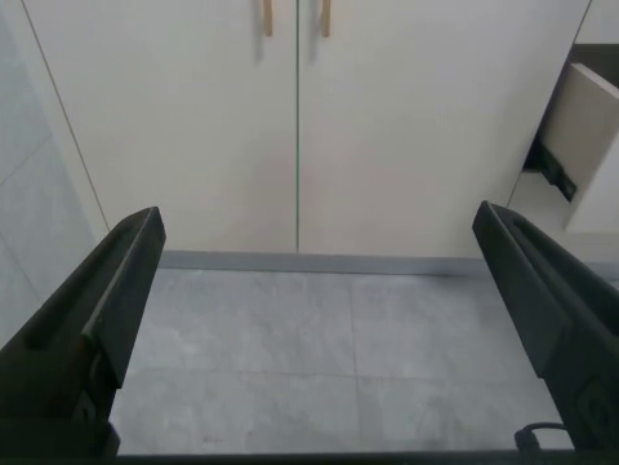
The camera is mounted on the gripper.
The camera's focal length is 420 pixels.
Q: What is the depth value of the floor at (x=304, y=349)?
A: The camera is 33.1 in from the floor at (x=304, y=349).
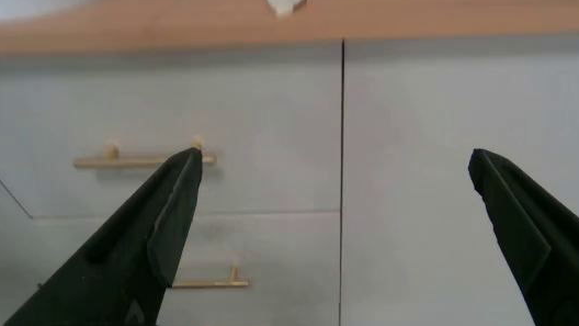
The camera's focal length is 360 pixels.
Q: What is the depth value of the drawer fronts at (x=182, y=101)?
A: The camera is 12.5 in from the drawer fronts at (x=182, y=101).
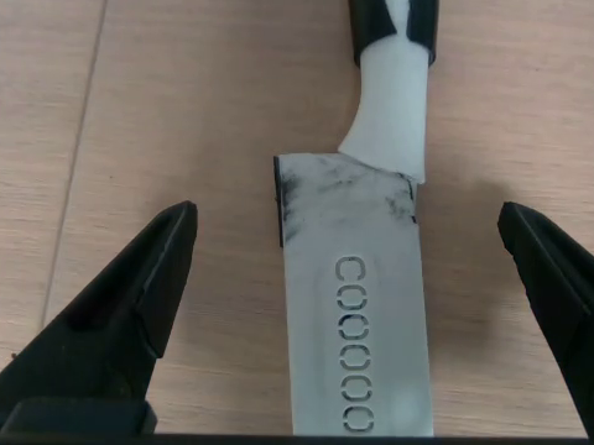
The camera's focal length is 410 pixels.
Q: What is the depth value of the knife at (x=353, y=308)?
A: The camera is 4.9 in from the knife at (x=353, y=308).
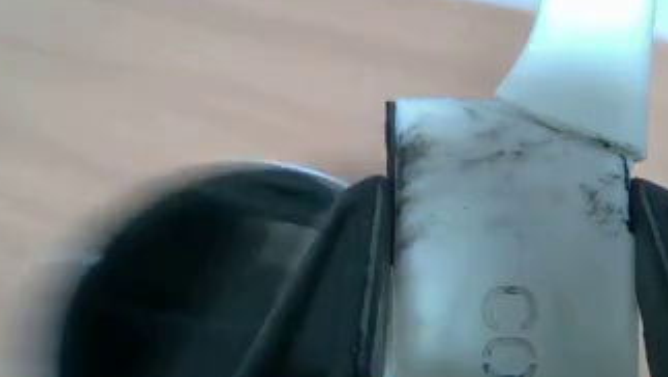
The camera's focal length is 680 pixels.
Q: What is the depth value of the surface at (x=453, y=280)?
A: The camera is 4.7 in from the surface at (x=453, y=280).
